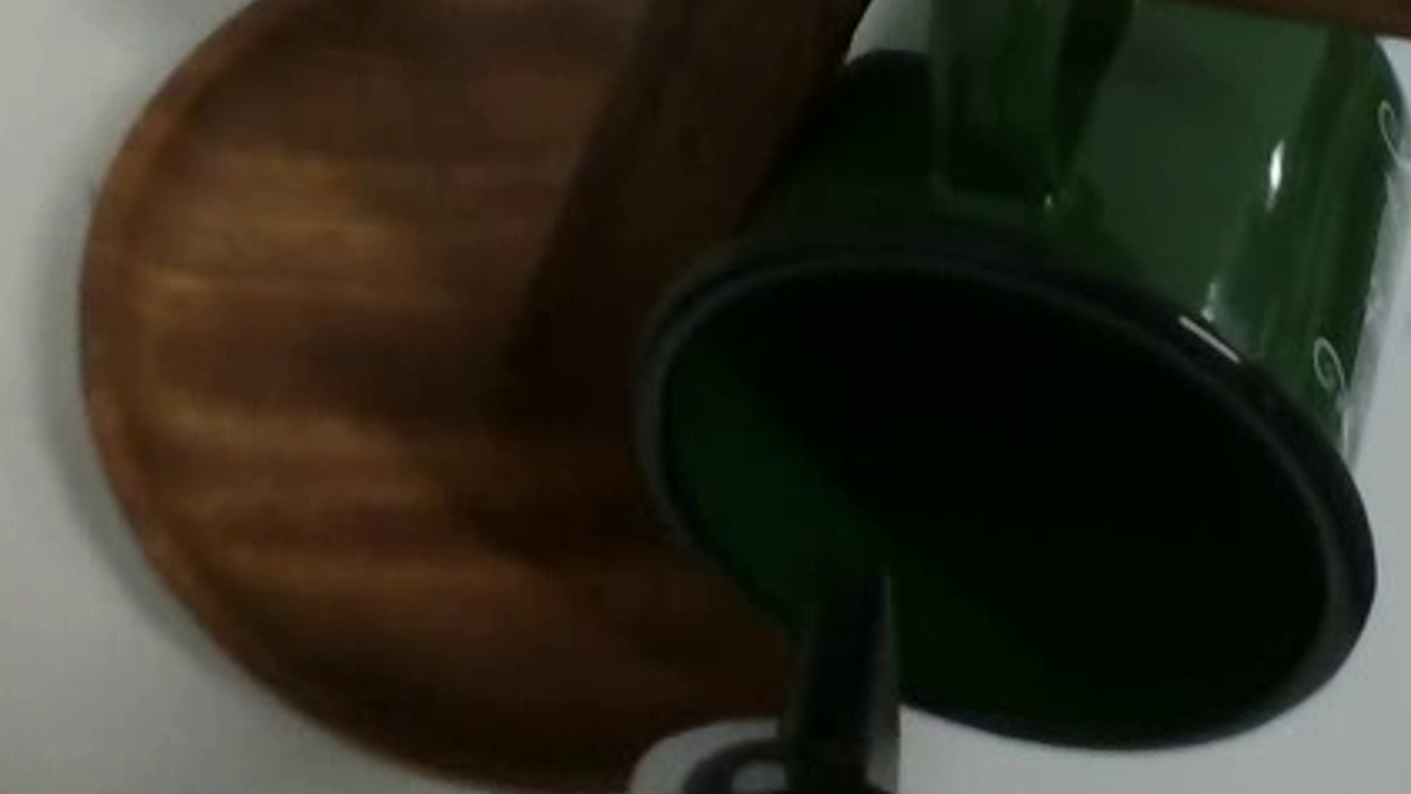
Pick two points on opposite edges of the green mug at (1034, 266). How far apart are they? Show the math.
True size ≈ 8.2 cm
Edge pixels: (818, 115), (1357, 492)
Apparent size = √((1357 - 818)² + (492 - 115)²) = 658 px
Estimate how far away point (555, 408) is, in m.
0.33
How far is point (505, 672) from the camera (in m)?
0.30
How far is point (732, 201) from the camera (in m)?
0.28
